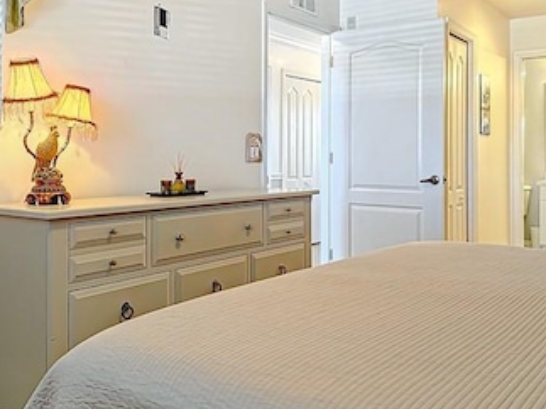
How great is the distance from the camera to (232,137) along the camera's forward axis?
3.84m

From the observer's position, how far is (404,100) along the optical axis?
4.63 m

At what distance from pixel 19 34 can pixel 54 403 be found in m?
1.89

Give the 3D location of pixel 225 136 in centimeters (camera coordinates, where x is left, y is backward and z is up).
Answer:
(30, -379, 43)

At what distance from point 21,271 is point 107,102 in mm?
1027

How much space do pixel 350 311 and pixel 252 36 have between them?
2.92m

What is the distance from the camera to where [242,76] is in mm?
3872

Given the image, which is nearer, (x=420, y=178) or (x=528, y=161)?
(x=420, y=178)

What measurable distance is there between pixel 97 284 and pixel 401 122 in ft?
9.83

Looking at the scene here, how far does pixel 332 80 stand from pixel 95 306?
3.20 meters

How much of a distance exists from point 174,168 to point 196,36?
790 mm

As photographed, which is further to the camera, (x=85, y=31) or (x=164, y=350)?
(x=85, y=31)

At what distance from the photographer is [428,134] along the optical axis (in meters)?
4.54

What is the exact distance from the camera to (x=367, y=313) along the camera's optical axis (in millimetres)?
1344

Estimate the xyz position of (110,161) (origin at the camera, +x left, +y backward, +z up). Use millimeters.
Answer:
(802, -3017, 217)

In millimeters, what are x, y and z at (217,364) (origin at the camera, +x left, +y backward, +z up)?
(91, -1031, -257)

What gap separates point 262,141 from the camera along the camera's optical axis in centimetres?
409

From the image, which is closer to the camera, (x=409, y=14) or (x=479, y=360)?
(x=479, y=360)

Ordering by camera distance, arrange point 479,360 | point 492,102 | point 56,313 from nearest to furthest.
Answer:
point 479,360, point 56,313, point 492,102

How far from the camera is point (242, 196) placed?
3018 mm

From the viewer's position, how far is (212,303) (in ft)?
4.64

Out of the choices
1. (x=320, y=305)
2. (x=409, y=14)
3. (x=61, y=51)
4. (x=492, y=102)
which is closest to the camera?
(x=320, y=305)

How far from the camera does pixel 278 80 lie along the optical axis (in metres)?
6.62
